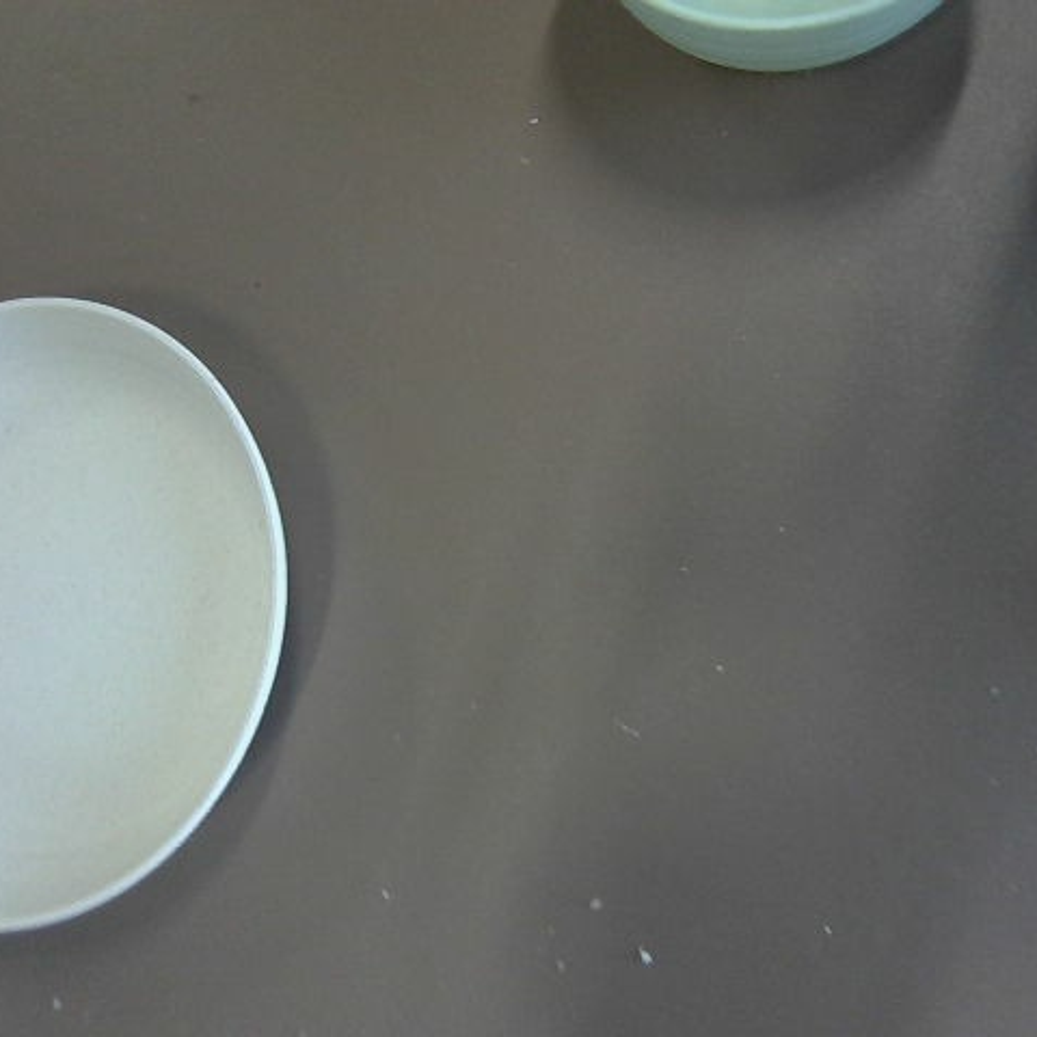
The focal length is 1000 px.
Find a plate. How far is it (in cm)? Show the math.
Position in the image: (85, 534)
Opposite edges: (83, 301), (83, 910)
Apparent span = 910 - 301 = 609 px
True span ~ 19.3 cm
Depth = focal length * true span / apparent span = 1000 * 19.3 / 609 = 31.7 cm
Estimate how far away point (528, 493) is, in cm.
31.1
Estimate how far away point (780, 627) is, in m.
0.288
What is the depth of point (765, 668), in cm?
28.7
